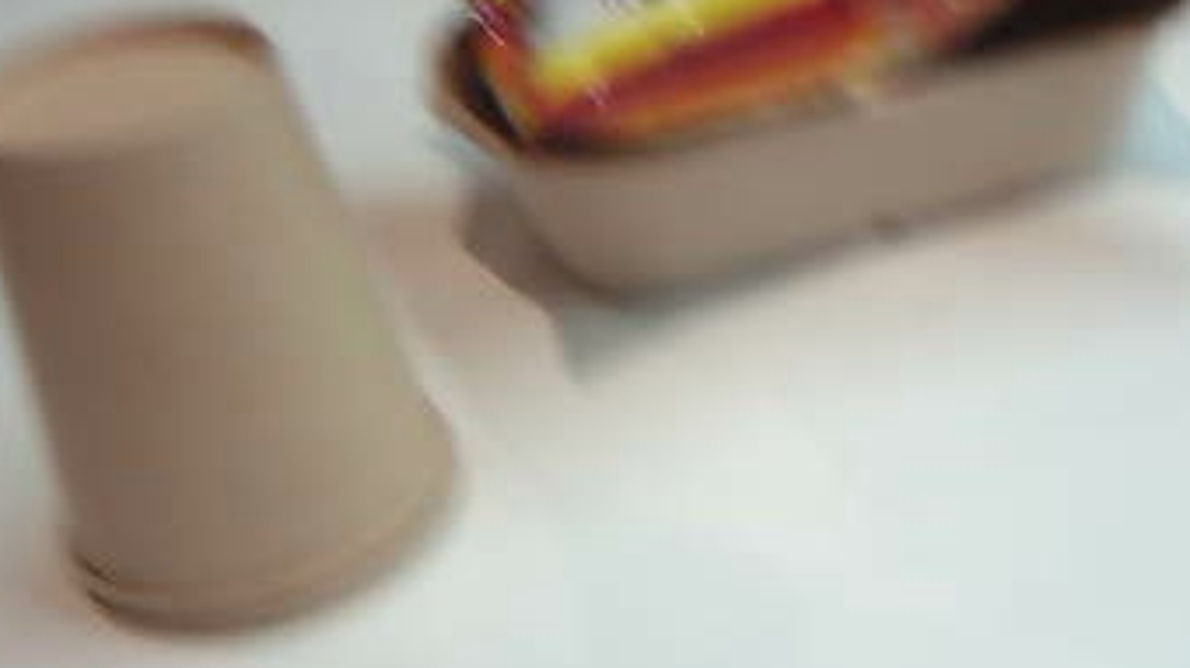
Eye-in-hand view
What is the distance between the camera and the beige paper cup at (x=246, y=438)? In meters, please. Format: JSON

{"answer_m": 0.277}

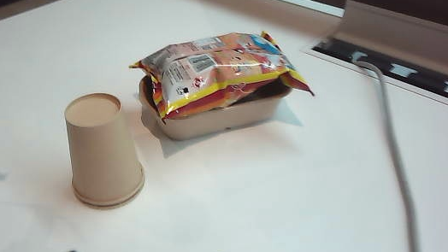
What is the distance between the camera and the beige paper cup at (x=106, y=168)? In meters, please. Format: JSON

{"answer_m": 0.367}

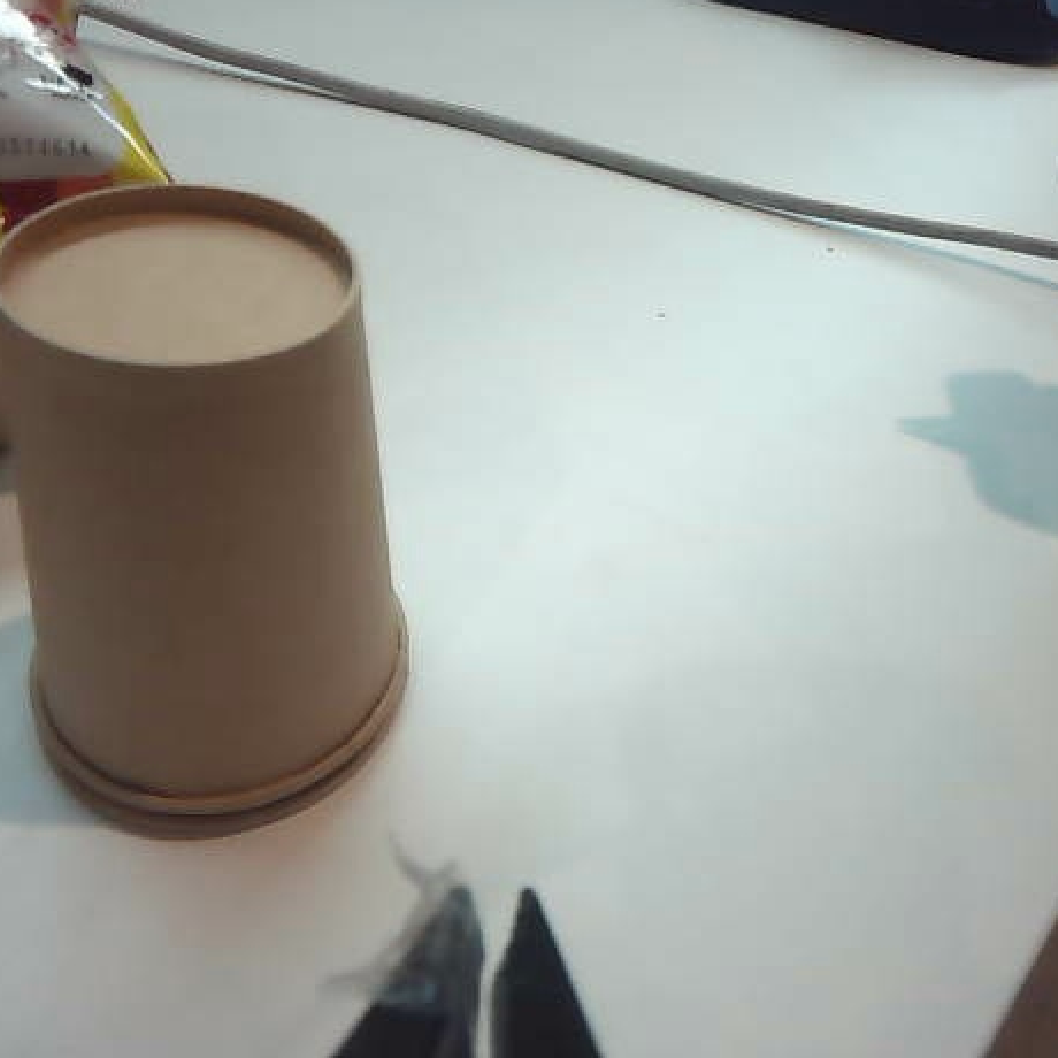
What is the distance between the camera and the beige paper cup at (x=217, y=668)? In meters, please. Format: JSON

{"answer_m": 0.178}

